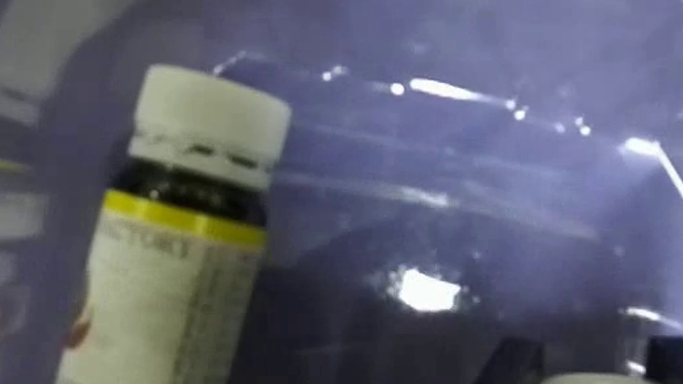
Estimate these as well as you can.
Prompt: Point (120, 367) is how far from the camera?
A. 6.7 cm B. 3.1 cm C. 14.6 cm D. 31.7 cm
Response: C. 14.6 cm

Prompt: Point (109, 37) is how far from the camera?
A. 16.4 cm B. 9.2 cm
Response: A. 16.4 cm

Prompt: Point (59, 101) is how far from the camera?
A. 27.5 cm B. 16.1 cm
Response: B. 16.1 cm

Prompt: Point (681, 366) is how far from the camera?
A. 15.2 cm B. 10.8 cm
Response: A. 15.2 cm

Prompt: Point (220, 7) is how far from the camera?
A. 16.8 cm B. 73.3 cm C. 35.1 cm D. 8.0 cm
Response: A. 16.8 cm

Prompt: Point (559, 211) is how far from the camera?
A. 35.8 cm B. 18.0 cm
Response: B. 18.0 cm

